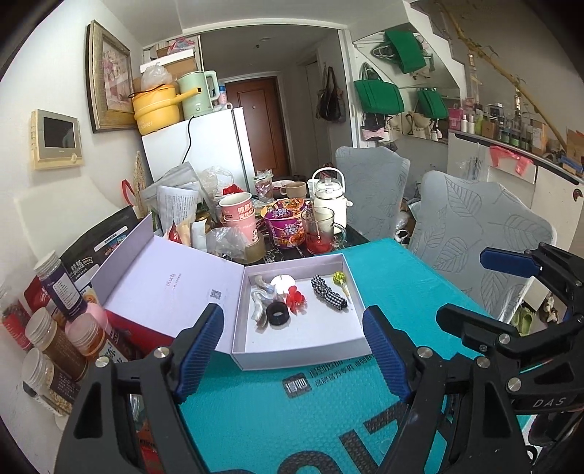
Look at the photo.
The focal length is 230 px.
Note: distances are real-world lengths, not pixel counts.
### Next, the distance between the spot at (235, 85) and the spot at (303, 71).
Roughly 1285 mm

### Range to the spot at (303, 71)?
Roughly 2474 mm

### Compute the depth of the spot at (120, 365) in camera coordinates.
Roughly 62 mm

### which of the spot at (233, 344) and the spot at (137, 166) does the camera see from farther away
The spot at (137, 166)

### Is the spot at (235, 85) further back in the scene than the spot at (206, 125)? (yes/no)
Yes

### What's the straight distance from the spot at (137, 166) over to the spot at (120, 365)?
Roughly 710 mm

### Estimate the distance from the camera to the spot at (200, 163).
Roughly 952 mm

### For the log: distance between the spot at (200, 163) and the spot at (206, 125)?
Roughly 186 mm

